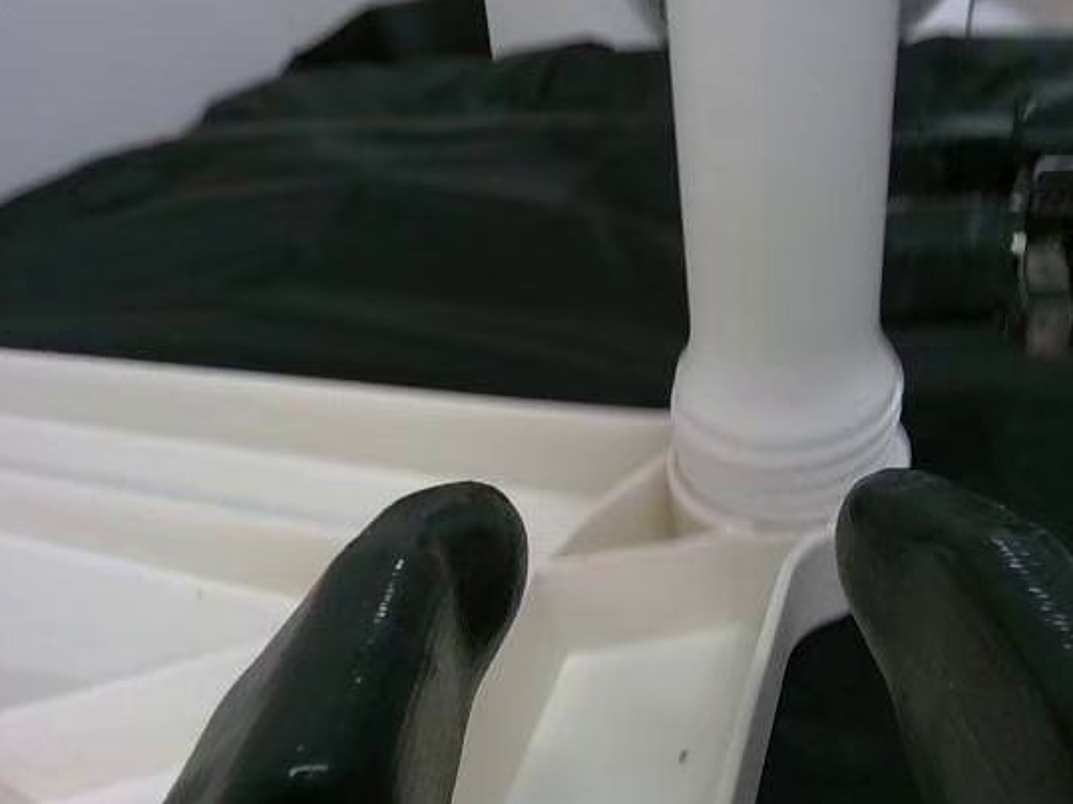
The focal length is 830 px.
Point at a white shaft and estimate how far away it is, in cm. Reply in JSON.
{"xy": [787, 389], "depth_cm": 20.3}
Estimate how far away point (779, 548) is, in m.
0.217
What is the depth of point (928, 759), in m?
0.075
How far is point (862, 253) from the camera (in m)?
0.181
